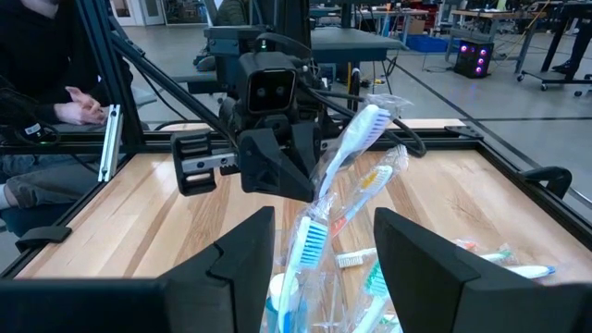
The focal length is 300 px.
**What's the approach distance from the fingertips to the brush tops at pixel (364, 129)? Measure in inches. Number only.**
2.9

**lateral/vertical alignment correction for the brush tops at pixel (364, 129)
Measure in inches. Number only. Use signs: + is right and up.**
[+1.1, +0.6]

